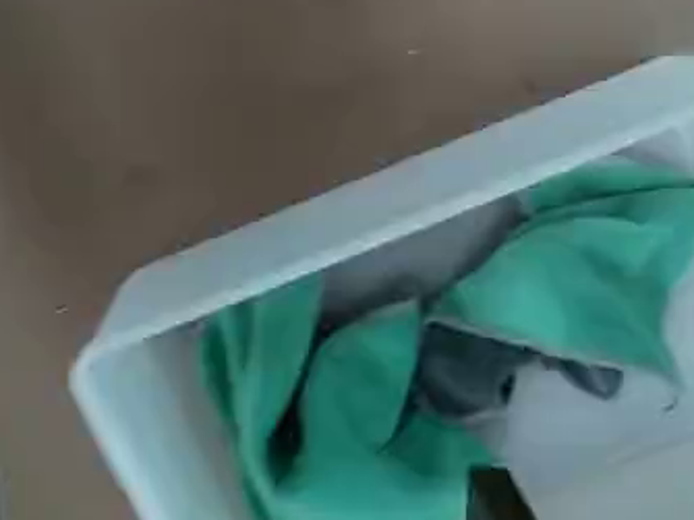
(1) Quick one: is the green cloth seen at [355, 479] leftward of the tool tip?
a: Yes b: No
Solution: b
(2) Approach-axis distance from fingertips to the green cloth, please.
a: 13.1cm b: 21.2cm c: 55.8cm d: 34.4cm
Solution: b
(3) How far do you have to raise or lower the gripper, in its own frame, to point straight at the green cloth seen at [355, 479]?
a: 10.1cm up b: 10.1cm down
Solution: b
